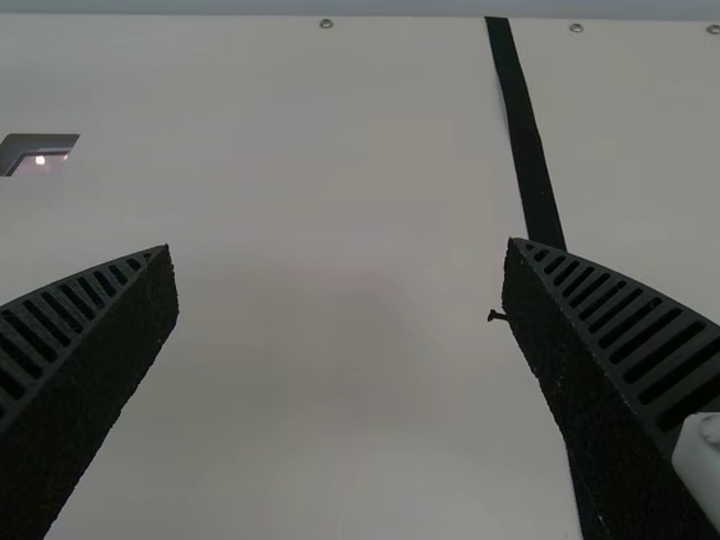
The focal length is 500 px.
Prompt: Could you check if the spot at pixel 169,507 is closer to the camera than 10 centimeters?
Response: no

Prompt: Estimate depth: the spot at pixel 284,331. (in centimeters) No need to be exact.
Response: Somewhere near 30 centimeters.

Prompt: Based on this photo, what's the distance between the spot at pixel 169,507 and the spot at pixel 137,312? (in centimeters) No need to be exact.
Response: Just about 19 centimeters.

